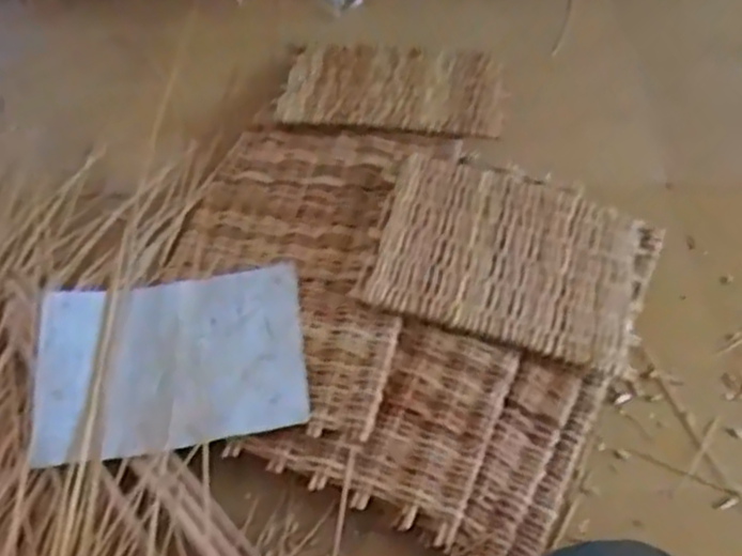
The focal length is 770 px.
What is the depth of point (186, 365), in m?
0.910
